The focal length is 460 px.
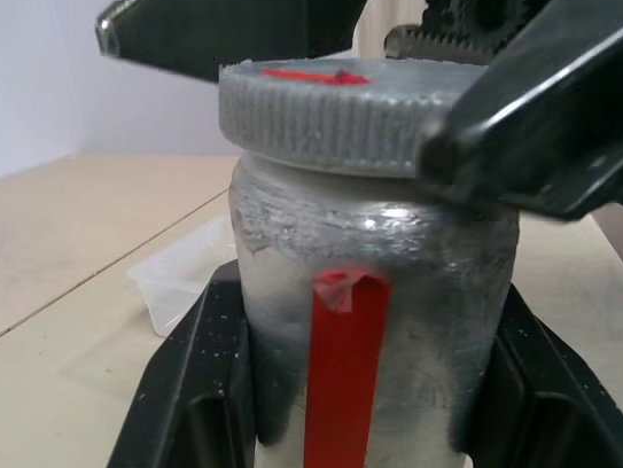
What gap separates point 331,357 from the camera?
0.058 metres

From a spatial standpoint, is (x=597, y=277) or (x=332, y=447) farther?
(x=597, y=277)

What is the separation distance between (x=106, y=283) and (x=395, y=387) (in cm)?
29.5

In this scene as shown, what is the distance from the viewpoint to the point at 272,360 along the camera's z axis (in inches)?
2.62

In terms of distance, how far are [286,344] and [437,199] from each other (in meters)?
0.029

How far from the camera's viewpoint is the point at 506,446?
0.205 feet

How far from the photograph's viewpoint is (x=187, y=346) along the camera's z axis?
65 millimetres

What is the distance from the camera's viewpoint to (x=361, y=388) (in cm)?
6.0

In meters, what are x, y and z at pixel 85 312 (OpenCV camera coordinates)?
(-0.141, 0.049, 0.278)

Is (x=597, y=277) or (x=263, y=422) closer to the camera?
(x=263, y=422)

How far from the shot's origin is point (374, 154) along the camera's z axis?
5.0 centimetres

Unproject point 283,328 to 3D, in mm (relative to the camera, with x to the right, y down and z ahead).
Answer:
(-4, 13, 63)

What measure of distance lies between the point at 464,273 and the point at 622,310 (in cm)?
25.1

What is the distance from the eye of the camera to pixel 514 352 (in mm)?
64

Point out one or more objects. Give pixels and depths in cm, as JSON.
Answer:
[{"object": "jar", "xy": [368, 309], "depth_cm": 5.6}]

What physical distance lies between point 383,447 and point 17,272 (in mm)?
361

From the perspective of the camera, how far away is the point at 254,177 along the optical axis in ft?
0.197
